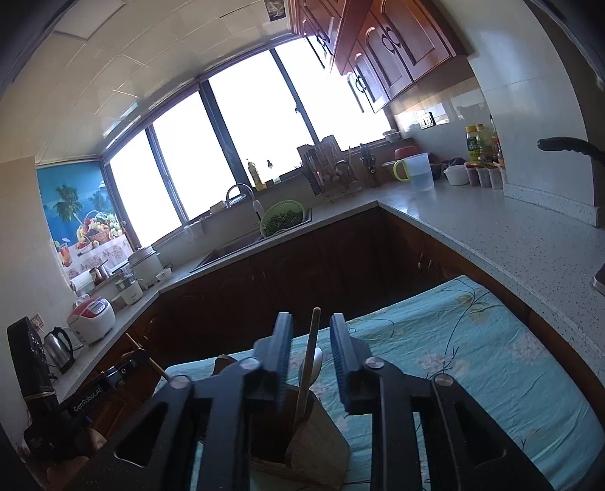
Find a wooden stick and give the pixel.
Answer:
(308, 372)

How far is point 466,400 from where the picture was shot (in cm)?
5.2

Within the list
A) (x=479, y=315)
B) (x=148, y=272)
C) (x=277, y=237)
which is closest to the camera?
(x=479, y=315)

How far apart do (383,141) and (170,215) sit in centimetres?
205.6

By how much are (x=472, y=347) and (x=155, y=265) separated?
6.174ft

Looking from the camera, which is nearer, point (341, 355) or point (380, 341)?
point (341, 355)

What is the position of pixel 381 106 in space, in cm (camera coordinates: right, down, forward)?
(40.4, -81.9, 100.9)

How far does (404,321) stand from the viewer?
35.1 cm

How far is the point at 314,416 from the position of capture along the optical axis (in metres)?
0.151

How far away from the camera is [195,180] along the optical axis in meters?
1.953

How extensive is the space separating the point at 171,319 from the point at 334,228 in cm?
117.7

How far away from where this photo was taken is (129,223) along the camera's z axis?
189.3 cm

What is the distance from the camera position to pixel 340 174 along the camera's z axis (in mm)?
1327

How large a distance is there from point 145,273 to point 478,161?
6.711ft

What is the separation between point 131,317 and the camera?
0.954m

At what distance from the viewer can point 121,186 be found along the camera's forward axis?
1.806 meters

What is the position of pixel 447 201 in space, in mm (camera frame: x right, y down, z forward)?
(459, -185, 641)

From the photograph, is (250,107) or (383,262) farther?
(250,107)
